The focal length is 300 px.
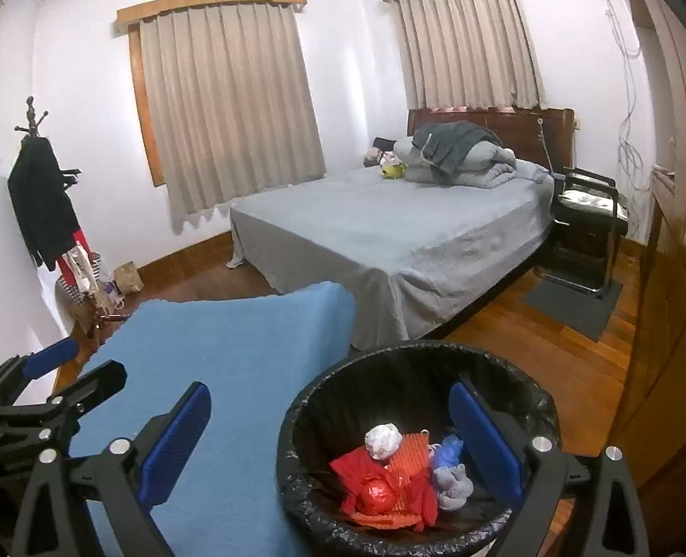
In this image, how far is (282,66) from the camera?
7.630ft

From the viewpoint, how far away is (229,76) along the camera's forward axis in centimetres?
209.7

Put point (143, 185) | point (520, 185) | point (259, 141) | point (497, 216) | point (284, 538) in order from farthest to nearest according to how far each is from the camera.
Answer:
point (259, 141) > point (143, 185) > point (520, 185) > point (497, 216) > point (284, 538)

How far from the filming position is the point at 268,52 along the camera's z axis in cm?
219.6

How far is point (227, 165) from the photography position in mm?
2404

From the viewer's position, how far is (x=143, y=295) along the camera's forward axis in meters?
2.097

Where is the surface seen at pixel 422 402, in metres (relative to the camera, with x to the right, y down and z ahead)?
(0.130, 0.199, 0.439)

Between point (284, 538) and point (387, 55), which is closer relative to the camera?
point (284, 538)

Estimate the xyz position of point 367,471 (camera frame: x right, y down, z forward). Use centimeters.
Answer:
(3.9, 28.5, 37.3)

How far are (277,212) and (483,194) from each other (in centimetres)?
114.8

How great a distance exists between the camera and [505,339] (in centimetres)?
112.9

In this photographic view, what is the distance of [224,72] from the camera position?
205.7cm

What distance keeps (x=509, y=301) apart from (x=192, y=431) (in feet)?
5.090

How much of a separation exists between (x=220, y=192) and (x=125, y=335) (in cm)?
211.5

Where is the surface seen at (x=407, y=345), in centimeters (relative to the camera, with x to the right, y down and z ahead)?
(10.2, 10.4, 45.1)

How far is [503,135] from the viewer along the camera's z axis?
2121mm

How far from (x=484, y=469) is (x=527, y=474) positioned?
0.072ft

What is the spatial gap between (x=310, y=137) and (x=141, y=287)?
2167 mm

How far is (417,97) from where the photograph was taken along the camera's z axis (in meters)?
2.653

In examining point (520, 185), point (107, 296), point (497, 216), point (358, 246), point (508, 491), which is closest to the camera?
point (508, 491)

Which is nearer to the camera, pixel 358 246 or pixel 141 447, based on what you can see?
pixel 141 447

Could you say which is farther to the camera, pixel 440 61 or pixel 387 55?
pixel 387 55

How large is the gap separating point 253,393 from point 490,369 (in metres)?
0.359
